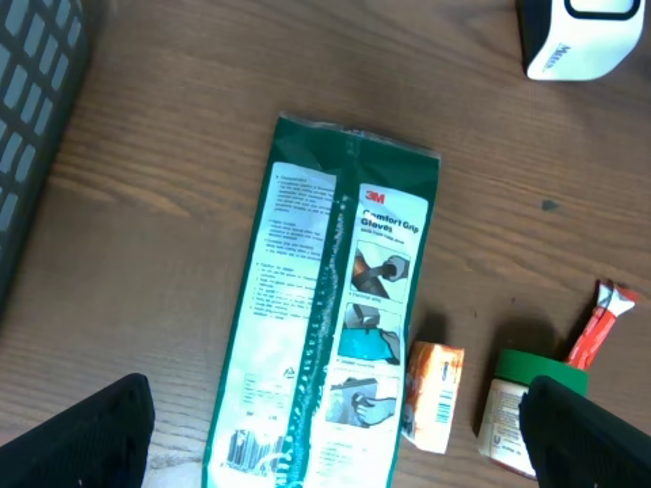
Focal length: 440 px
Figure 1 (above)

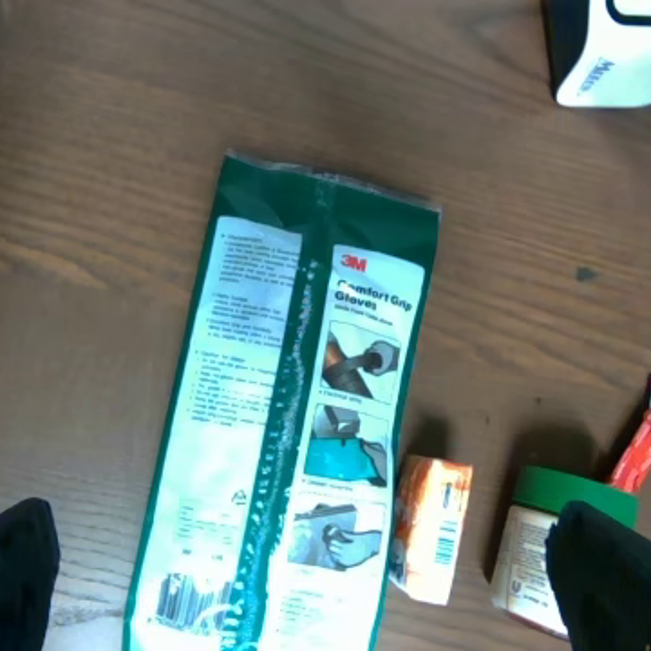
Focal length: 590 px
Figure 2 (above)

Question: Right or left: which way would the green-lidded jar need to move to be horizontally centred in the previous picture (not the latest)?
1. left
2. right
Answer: 1

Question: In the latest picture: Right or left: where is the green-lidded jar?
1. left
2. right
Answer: 2

